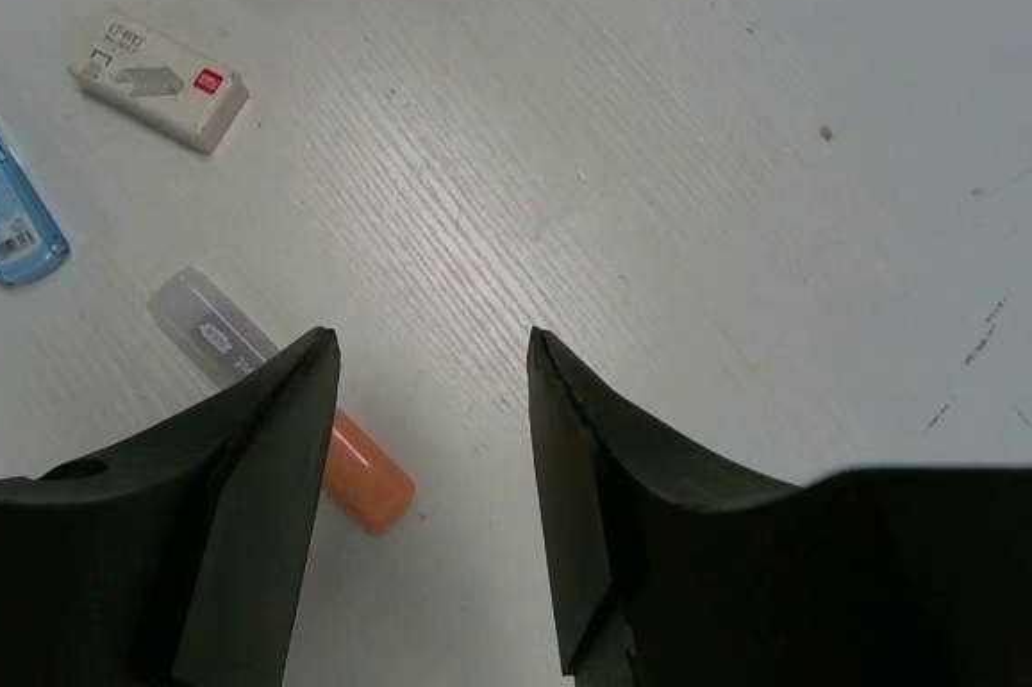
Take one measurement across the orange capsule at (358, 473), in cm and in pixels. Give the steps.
True size ≈ 2.2 cm
Endpoints: (336, 497), (382, 450)
Apparent size = √((382 - 336)² + (497 - 450)²) = 66 px
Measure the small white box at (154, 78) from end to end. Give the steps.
True size ≈ 5.7 cm
Endpoints: (88, 44), (233, 120)
Apparent size = √((233 - 88)² + (120 - 44)²) = 164 px
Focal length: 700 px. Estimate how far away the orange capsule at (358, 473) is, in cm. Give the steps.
Distance = focal length × true size / apparent size = 700 × 2.2 / 66 = 23.3 cm
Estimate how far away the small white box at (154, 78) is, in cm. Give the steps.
Distance = focal length × true size / apparent size = 700 × 5.7 / 164 = 24.3 cm
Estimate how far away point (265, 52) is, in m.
0.277
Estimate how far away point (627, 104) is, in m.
0.291
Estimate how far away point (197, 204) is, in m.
0.265
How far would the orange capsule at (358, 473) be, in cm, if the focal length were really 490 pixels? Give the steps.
Distance = focal length × true size / apparent size = 490 × 2.2 / 66 = 16.3 cm
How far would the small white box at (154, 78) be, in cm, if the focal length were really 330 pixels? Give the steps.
Distance = focal length × true size / apparent size = 330 × 5.7 / 164 = 11.5 cm
